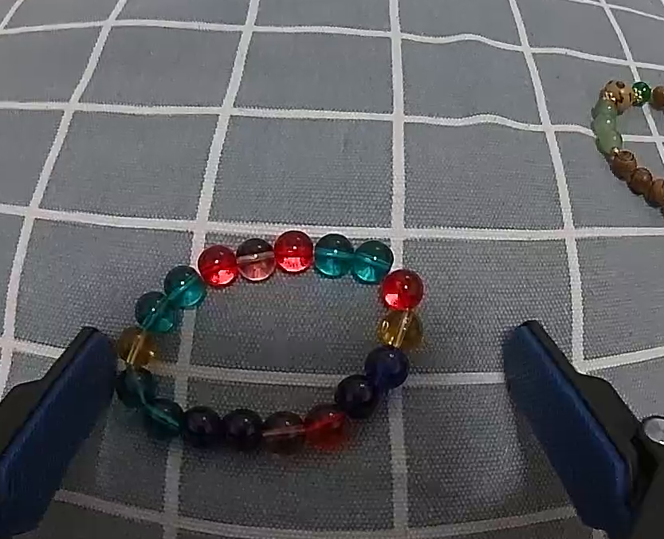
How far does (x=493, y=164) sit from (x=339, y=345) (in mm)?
67

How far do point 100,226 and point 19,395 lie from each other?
0.182 ft

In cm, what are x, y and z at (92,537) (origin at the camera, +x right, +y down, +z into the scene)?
(-5.2, 6.3, 8.9)

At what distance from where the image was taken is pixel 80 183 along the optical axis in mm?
120

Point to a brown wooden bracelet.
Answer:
(662,154)

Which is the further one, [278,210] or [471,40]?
[471,40]

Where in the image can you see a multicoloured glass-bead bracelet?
(277,347)

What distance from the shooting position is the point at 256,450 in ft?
0.33

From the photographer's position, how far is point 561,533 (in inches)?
3.79

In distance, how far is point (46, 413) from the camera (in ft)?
0.24

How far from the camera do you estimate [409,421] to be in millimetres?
105

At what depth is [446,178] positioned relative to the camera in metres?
0.13

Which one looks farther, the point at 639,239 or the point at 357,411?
the point at 639,239

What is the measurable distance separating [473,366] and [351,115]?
7.6cm

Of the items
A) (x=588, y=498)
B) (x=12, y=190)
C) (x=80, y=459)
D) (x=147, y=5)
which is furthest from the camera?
(x=147, y=5)

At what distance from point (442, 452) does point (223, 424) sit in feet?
0.16

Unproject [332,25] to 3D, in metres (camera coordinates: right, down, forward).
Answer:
(0.001, -0.081, 0.149)

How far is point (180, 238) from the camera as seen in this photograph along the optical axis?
11.7 cm

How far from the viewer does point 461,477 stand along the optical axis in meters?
0.10
